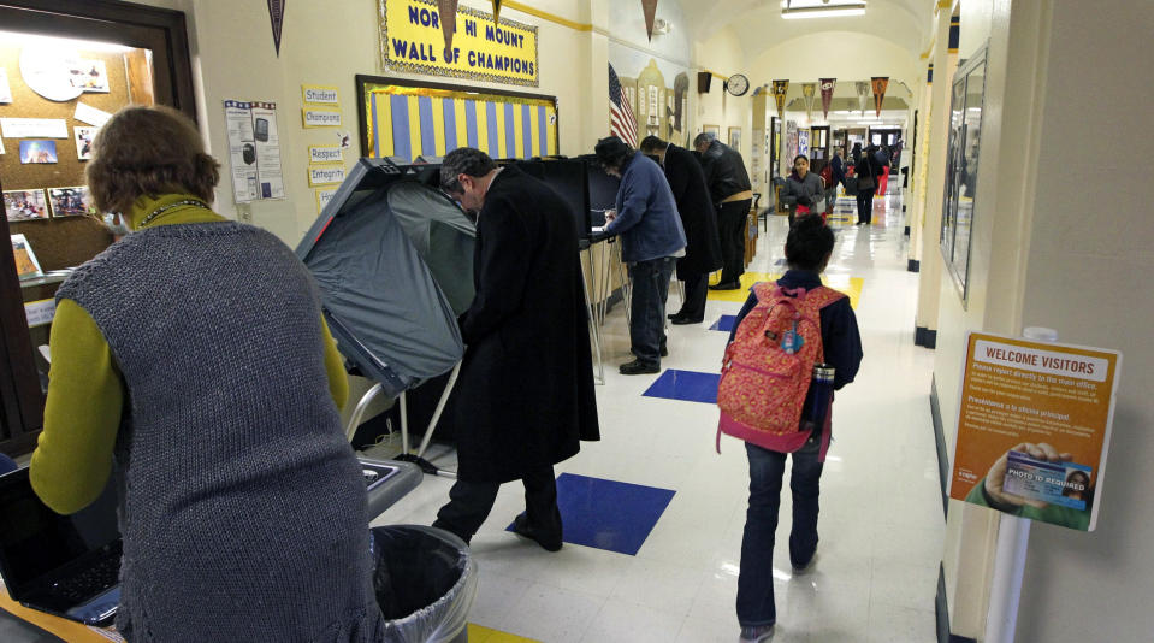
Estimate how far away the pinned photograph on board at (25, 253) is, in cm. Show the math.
Edge pixels: (22, 233), (31, 278)
Physical size ≈ 16.1 cm
Apparent size = √((31 - 22)² + (278 - 233)²) = 46 px
Focal length ≈ 770 px
Depth = focal length × physical size / apparent size = 770 × 16.1 / 46 = 269.5 cm
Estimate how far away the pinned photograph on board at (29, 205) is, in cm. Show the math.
Edge pixels: (4, 204), (48, 204)
Physical size ≈ 15.7 cm
Apparent size = 48 - 4 = 44 px
Depth = focal length × physical size / apparent size = 770 × 15.7 / 44 = 274.8 cm
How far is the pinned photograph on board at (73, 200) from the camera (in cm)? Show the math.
Edge pixels: (49, 202), (91, 202)
Physical size ≈ 15.9 cm
Apparent size = 91 - 49 = 42 px
Depth = focal length × physical size / apparent size = 770 × 15.9 / 42 = 291.5 cm
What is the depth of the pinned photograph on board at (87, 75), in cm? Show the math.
Edge pixels: (69, 76), (107, 76)
Physical size ≈ 14.4 cm
Apparent size = 107 - 69 = 38 px
Depth = focal length × physical size / apparent size = 770 × 14.4 / 38 = 291.8 cm
